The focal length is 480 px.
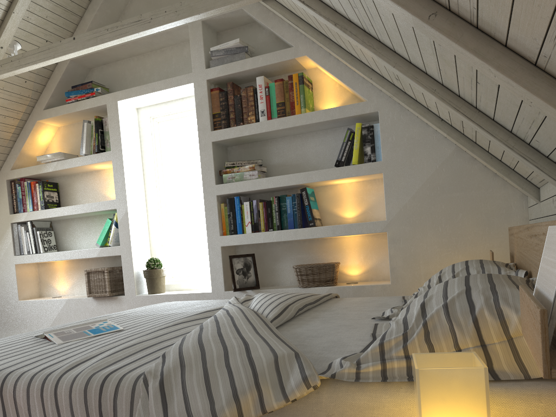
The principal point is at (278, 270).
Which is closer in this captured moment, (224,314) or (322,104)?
(224,314)

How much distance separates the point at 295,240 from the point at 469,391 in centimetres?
244

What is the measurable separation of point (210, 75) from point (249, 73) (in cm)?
25

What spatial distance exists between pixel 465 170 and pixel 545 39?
1812 mm

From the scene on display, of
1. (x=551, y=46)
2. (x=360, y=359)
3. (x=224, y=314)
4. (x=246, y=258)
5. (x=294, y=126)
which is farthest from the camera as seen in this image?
(x=246, y=258)

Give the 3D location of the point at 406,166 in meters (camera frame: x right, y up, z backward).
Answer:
(0.69, 0.55, -2.54)

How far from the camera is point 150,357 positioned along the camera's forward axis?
1173 mm

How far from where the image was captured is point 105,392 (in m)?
1.01

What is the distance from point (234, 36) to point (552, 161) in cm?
236

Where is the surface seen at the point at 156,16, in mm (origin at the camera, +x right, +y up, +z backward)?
(-624, 1302, -2443)

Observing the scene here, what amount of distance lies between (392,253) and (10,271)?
2.94 meters

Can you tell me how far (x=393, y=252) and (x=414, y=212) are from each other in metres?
0.24

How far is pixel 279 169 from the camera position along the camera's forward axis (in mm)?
3034

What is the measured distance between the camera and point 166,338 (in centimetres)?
139

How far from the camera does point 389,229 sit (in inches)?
102

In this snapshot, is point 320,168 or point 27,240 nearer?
point 320,168

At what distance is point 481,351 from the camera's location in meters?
0.84

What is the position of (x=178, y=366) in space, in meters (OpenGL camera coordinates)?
(-0.20, -0.20, -0.97)

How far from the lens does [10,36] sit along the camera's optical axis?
2971 millimetres

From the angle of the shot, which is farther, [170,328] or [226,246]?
[226,246]

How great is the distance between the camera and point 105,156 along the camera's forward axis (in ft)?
10.8

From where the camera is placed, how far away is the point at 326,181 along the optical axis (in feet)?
8.96

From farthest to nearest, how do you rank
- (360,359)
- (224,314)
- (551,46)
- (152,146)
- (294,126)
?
(152,146)
(294,126)
(224,314)
(360,359)
(551,46)
